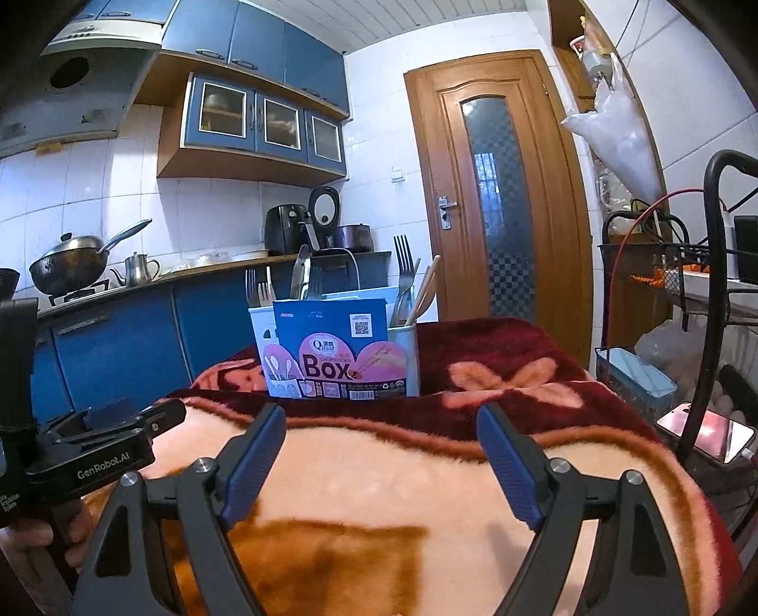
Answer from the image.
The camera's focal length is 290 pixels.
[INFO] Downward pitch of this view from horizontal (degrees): 9
